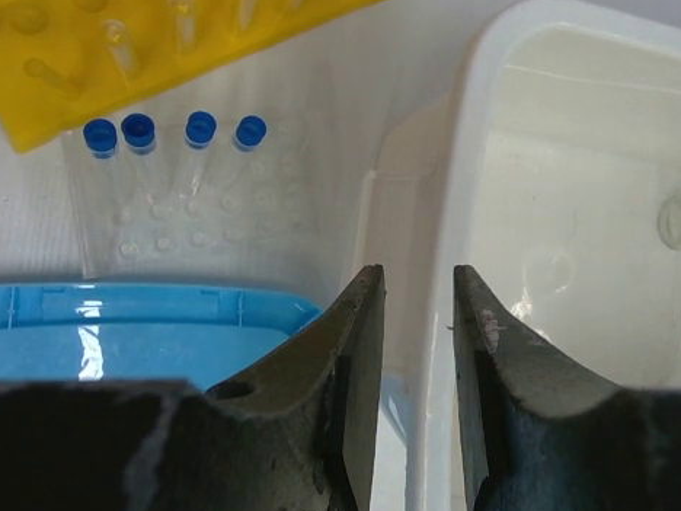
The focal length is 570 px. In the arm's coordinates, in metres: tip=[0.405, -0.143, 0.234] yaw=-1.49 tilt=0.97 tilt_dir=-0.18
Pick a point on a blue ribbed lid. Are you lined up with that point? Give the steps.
Blue ribbed lid: pixel (136, 125)
Spot straight below the gripper: (290, 250)
Offset right in the image ≈ -0.081 m
Offset up in the image ≈ 0.060 m
Image right, in the arm's axes = (cos(yaw), sin(yaw)) = (cos(-1.49), sin(-1.49)) = (0.081, -0.997)
Image up, in the arm's axes = (-sin(yaw), cos(yaw)) = (0.997, 0.081)
Move = offset right × image right + offset up × image up = -0.081 × (0.081, -0.997) + 0.060 × (0.997, 0.081) = (0.053, 0.086) m
Goal = tip + move = (0.405, -0.143) + (0.053, 0.086) = (0.458, -0.057) m
Length of the move = √(0.053² + 0.086²) = 0.101 m
Lined up (within 0.02 m)? 0.101 ≥ 0.02, so no
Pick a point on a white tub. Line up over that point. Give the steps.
White tub: pixel (588, 111)
Spot straight below the gripper: (290, 250)
Offset right in the image ≈ 0.159 m
Offset up in the image ≈ 0.082 m
Image right, in the arm's axes = (cos(yaw), sin(yaw)) = (cos(-1.49), sin(-1.49)) = (0.081, -0.997)
Image up, in the arm's axes = (-sin(yaw), cos(yaw)) = (0.997, 0.081)
Move = offset right × image right + offset up × image up = 0.159 × (0.081, -0.997) + 0.082 × (0.997, 0.081) = (0.095, -0.152) m
Goal = tip + move = (0.405, -0.143) + (0.095, -0.152) = (0.500, -0.295) m
Length of the move = √(0.095² + (-0.152)²) = 0.179 m
Lined up already (within 0.02 m)? 0.179 ≥ 0.02, so no
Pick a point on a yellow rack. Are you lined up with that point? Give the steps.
Yellow rack: pixel (69, 38)
Spot straight below the gripper: (290, 250)
Offset right in the image ≈ -0.121 m
Offset up in the image ≈ 0.115 m
Image right, in the arm's axes = (cos(yaw), sin(yaw)) = (cos(-1.49), sin(-1.49)) = (0.081, -0.997)
Image up, in the arm's axes = (-sin(yaw), cos(yaw)) = (0.997, 0.081)
Move = offset right × image right + offset up × image up = -0.121 × (0.081, -0.997) + 0.115 × (0.997, 0.081) = (0.105, 0.130) m
Goal = tip + move = (0.405, -0.143) + (0.105, 0.130) = (0.510, -0.013) m
Length of the move = √(0.105² + 0.130²) = 0.167 m
Lined up (within 0.02 m)? 0.167 ≥ 0.02, so no
